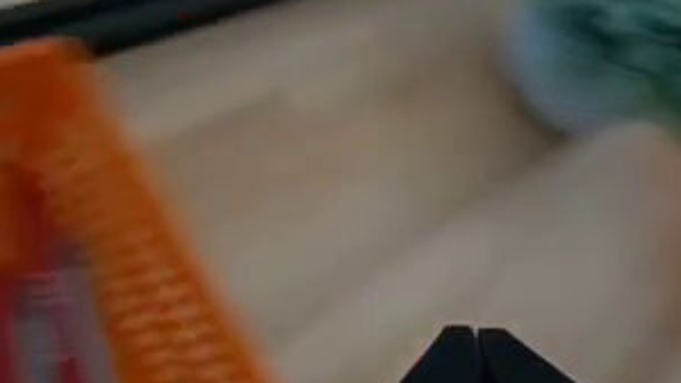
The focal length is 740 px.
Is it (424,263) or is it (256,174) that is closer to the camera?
(256,174)

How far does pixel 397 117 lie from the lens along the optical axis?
0.370 m

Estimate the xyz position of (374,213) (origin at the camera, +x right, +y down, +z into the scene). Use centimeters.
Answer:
(1.6, 1.0, 33.9)

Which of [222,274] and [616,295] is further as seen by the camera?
[616,295]

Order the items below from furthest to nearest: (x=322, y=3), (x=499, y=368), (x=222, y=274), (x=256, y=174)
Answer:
(x=322, y=3) > (x=256, y=174) > (x=222, y=274) > (x=499, y=368)

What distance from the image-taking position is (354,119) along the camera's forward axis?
356 mm

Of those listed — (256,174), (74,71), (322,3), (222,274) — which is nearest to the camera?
(74,71)

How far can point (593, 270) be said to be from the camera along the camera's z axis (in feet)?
1.298

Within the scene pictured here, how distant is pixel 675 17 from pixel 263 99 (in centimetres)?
18.8

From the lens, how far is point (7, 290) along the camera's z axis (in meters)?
0.249

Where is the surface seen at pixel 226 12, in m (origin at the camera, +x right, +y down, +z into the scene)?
(-0.049, -0.079, 0.342)

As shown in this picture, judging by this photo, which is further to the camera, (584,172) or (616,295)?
(584,172)

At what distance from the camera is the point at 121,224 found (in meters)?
0.244

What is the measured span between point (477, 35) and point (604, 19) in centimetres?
10.1

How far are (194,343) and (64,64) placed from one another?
3.67 inches

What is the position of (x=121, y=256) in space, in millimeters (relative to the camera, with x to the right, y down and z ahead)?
(-71, 22, 250)

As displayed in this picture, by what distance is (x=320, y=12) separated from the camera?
373mm

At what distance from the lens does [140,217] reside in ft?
0.777

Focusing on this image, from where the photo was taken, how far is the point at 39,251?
26.1cm

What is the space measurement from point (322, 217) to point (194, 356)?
0.102 meters

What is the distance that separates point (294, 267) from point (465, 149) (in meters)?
0.126

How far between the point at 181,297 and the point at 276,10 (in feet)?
0.569

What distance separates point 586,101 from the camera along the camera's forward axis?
368mm
